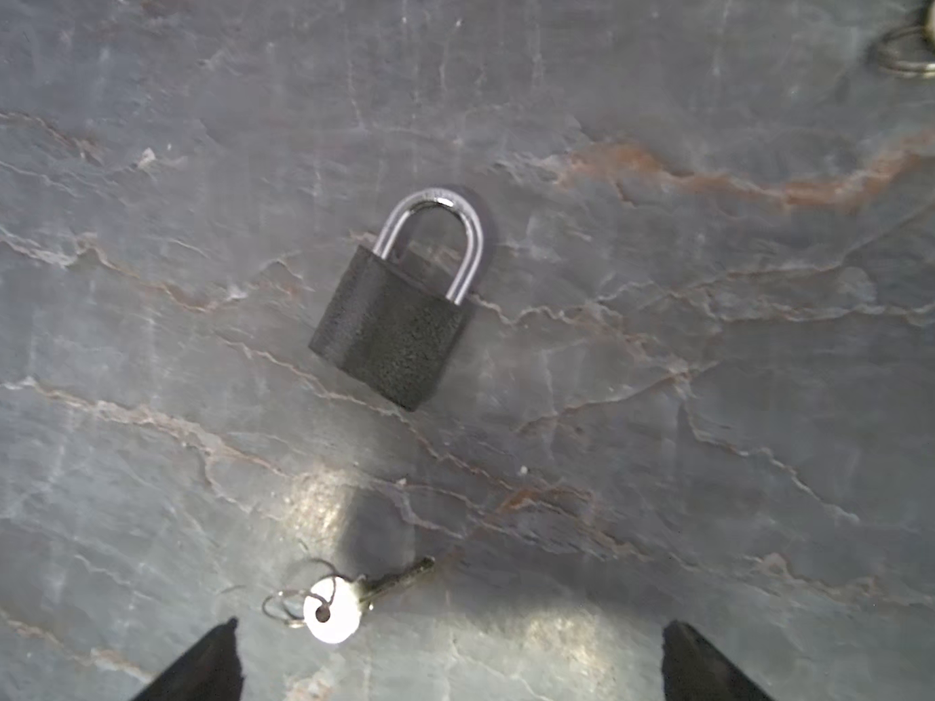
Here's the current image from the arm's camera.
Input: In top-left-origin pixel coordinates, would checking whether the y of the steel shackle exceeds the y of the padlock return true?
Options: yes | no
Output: no
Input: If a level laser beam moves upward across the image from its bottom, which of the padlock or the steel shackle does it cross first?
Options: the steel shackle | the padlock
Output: the padlock
